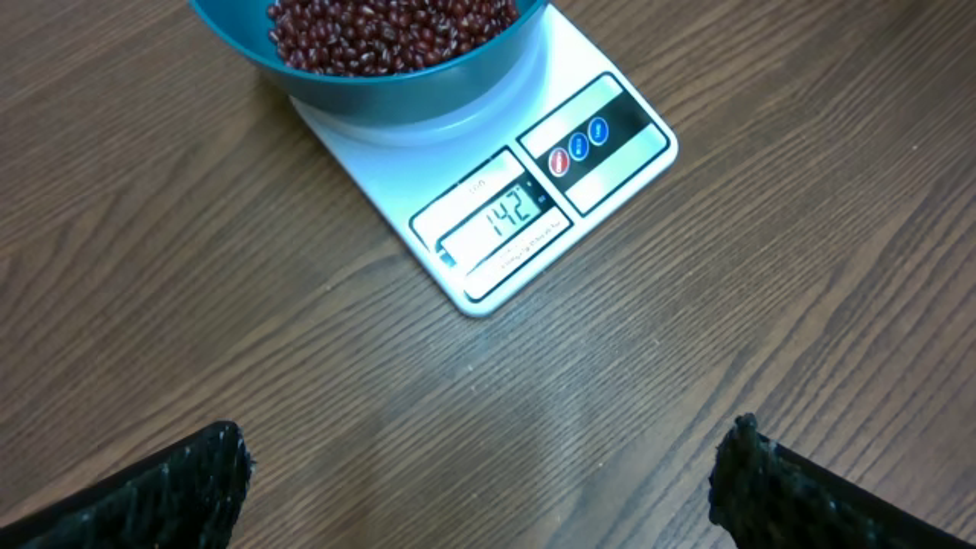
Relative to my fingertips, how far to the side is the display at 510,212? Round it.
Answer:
Right 1 cm.
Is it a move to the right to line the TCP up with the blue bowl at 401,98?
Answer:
No.
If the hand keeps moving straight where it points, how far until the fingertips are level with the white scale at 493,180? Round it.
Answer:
Roughly 18 cm.
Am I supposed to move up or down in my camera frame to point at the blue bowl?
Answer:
Up.
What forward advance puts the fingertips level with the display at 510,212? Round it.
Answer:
Roughly 18 cm.
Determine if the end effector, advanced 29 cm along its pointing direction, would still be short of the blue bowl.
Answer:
No.
